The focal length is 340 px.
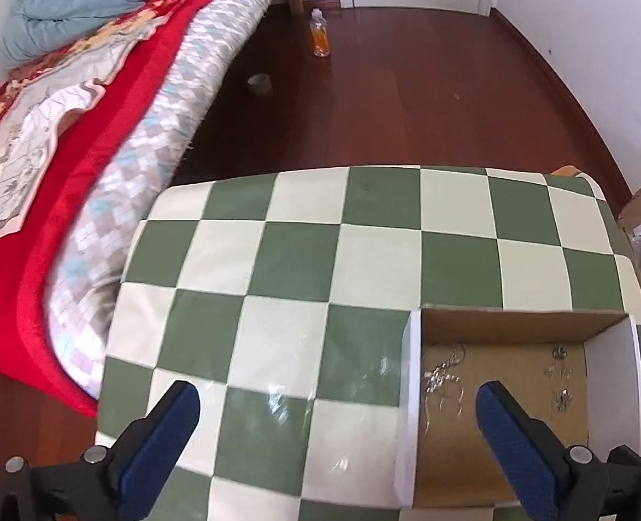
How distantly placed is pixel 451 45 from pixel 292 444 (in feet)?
5.729

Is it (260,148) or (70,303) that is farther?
(260,148)

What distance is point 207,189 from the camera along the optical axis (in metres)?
0.366

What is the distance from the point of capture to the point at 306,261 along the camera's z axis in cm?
30.4

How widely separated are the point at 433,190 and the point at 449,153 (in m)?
0.726

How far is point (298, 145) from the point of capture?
1.027 meters

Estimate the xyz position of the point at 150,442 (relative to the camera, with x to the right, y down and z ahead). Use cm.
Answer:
(-4.6, 4.7, 7.1)

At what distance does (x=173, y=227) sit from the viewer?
347mm

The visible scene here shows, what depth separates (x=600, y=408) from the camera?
182 mm

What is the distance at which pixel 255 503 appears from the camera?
0.208m

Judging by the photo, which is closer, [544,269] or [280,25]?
[544,269]

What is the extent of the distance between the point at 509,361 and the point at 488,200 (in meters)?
0.166

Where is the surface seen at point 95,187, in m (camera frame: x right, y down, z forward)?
(-0.302, -0.103, 0.370)

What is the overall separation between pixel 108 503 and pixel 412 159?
3.330 feet

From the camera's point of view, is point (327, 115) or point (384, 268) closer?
point (384, 268)

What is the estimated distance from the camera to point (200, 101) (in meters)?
0.539

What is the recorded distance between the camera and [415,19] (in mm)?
1503
